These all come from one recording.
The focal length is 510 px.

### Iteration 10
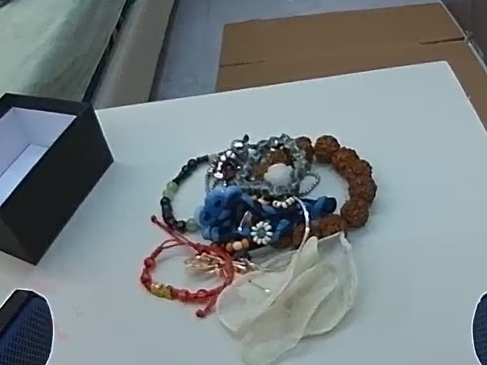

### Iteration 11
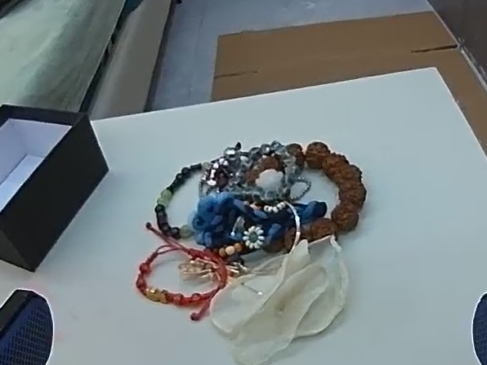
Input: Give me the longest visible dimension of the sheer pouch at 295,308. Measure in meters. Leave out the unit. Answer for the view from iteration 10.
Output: 0.08
